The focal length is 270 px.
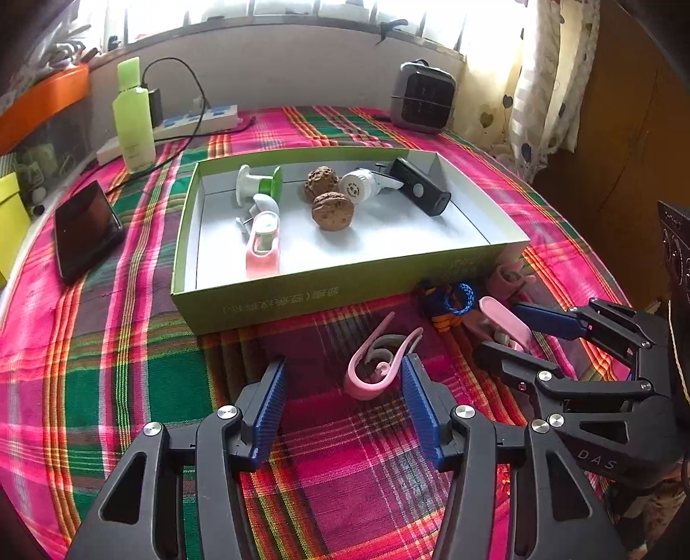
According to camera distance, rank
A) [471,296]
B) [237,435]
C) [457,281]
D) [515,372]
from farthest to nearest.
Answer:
[457,281], [471,296], [515,372], [237,435]

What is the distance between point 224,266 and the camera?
0.518ft

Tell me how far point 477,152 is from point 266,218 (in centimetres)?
44.9

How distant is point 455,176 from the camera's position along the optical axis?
0.23m

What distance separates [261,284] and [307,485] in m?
0.09

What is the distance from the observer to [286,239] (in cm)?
18.0

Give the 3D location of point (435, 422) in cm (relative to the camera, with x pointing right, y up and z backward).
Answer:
(2.7, -4.0, -7.1)

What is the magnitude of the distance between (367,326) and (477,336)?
72mm

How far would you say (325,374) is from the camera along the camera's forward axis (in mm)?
128

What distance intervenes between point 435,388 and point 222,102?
2.049 ft

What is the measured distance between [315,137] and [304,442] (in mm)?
345

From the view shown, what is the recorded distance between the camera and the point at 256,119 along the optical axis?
0.36m

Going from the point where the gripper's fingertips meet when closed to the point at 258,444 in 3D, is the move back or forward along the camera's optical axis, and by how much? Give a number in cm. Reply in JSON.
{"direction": "back", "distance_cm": 6.4}

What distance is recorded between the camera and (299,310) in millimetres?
138

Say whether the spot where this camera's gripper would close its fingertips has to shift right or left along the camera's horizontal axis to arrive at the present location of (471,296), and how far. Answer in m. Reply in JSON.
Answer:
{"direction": "right", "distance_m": 0.068}

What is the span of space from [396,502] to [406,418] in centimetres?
4.4

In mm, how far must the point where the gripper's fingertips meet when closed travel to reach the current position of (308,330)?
26

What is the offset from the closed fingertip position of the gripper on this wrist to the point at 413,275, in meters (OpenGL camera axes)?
(0.040, 0.045, -0.019)

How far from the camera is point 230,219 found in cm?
18.6

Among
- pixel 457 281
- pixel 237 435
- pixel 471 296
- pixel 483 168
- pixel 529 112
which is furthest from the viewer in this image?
pixel 529 112

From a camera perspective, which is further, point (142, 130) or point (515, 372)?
point (142, 130)

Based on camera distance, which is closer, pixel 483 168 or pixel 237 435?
pixel 237 435

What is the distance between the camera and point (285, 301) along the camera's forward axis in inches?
5.05

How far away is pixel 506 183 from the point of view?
33.2 cm

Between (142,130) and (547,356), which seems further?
(142,130)

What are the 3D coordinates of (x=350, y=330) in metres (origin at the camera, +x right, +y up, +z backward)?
(0.003, -0.021, -0.144)

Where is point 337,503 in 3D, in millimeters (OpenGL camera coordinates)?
(-3, -92, -89)
